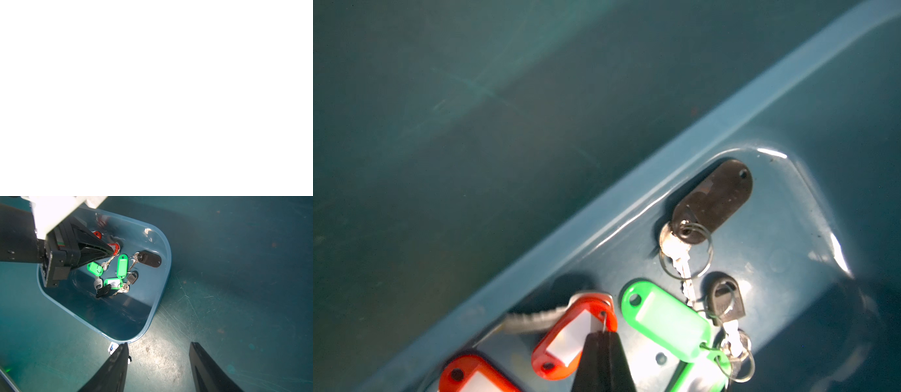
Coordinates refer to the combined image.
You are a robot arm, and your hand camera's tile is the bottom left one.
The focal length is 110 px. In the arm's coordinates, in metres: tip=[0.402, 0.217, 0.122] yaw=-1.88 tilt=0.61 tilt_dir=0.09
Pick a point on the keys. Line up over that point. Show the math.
Keys: at (122, 265)
Going straight down, the gripper lands at: (174, 326)
Error right in the picture: about -0.103 m
Error up in the picture: about 0.110 m
Picture right, in the arm's axes = (cos(yaw), sin(yaw)) = (cos(-1.88), sin(-1.88)) = (-0.304, -0.953)
Picture up, in the arm's axes = (-sin(yaw), cos(yaw)) = (0.953, -0.304)
Move = error right * picture right + error up * picture up = -0.103 * (-0.304, -0.953) + 0.110 * (0.953, -0.304) = (0.136, 0.065) m
Goal = tip + move = (0.402, 0.217) + (0.136, 0.065) = (0.538, 0.282) m
Distance to move = sqrt(0.136^2 + 0.065^2) = 0.151 m
Lined up before moving (within 0.02 m)? 0.151 >= 0.02, so no
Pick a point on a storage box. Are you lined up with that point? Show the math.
Storage box: at (127, 318)
Going straight down, the gripper lands at: (174, 326)
Error right in the picture: about -0.093 m
Error up in the picture: about 0.010 m
Picture right, in the arm's axes = (cos(yaw), sin(yaw)) = (cos(-1.88), sin(-1.88)) = (-0.304, -0.953)
Picture up, in the arm's axes = (-sin(yaw), cos(yaw)) = (0.953, -0.304)
Move = error right * picture right + error up * picture up = -0.093 * (-0.304, -0.953) + 0.010 * (0.953, -0.304) = (0.038, 0.086) m
Goal = tip + move = (0.402, 0.217) + (0.038, 0.086) = (0.440, 0.303) m
Distance to move = sqrt(0.038^2 + 0.086^2) = 0.094 m
Lined up (within 0.02 m)? 0.094 >= 0.02, so no
